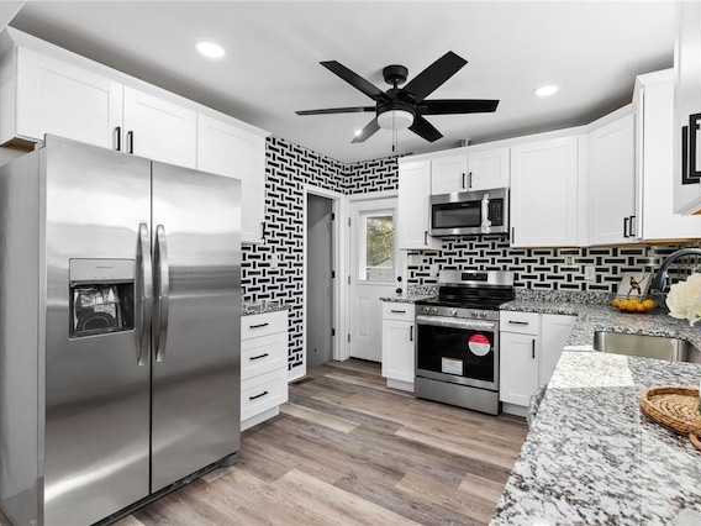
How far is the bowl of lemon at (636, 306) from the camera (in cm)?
253.5
